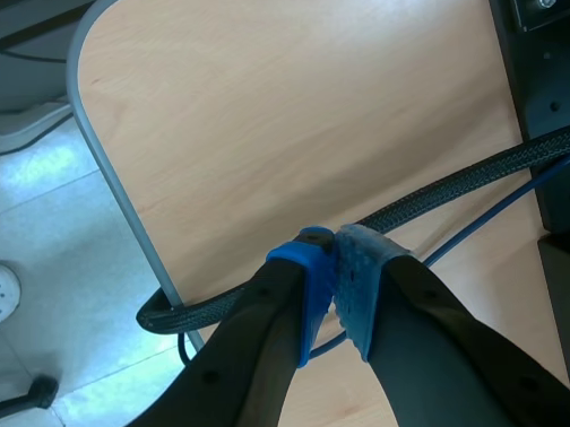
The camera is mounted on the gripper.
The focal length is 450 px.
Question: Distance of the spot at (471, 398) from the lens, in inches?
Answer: 2.7 inches

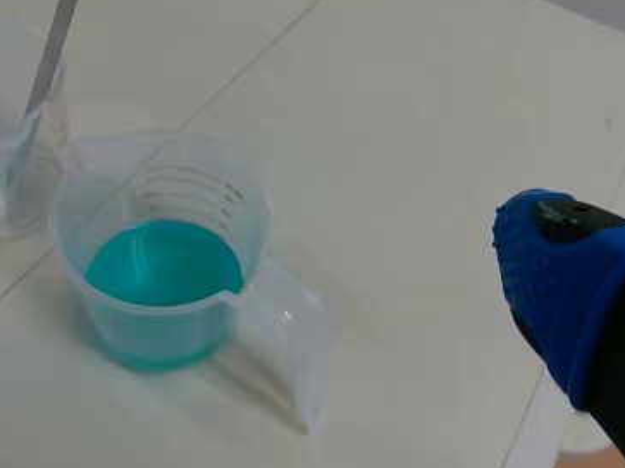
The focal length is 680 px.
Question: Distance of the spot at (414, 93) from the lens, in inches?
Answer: 19.0 inches

